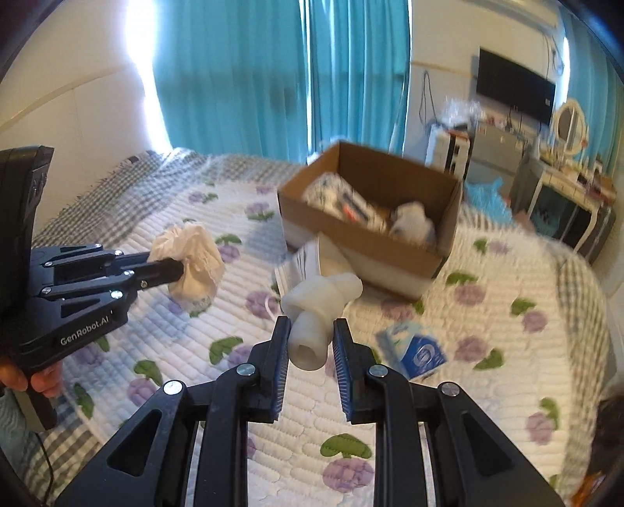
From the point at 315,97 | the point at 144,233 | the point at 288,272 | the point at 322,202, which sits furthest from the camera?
the point at 315,97

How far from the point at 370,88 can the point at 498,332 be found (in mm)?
2111

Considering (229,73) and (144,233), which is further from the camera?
(229,73)

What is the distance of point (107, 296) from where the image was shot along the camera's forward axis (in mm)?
90

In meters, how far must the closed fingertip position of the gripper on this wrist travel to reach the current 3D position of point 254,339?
0.16

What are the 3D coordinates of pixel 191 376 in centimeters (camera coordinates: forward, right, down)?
(22.2, -13.4, 12.8)

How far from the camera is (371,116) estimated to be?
1.79 m

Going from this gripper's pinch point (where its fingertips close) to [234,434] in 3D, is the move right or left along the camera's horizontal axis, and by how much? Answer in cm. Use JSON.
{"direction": "left", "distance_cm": 2.1}

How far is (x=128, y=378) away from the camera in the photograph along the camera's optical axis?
0.670 ft

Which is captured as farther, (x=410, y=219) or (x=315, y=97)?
(x=315, y=97)

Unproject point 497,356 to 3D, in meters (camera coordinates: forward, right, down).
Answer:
(0.213, 0.229, 0.117)

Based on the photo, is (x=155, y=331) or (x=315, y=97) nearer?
(x=155, y=331)

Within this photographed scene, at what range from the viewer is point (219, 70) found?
962 millimetres

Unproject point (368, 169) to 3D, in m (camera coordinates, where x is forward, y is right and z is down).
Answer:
(0.382, 0.098, -0.158)

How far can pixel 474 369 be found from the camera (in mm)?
214

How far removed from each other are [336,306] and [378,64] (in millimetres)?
2212

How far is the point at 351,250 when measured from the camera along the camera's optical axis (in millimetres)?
280

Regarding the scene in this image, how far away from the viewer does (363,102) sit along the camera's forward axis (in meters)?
1.72

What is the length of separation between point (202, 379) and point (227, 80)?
149.2 cm

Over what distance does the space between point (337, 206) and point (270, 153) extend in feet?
5.36

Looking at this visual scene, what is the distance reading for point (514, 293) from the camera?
0.26 metres

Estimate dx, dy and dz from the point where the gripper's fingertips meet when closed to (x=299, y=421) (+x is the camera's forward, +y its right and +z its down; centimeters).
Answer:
(7.0, -1.3, 12.0)

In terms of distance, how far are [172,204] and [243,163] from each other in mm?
230

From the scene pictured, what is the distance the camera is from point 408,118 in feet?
5.34

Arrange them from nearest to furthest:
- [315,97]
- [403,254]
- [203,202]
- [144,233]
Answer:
1. [403,254]
2. [144,233]
3. [203,202]
4. [315,97]

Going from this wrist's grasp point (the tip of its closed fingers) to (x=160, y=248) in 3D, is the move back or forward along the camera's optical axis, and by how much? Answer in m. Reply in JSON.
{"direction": "forward", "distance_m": 0.019}

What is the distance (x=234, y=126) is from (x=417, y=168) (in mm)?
1331
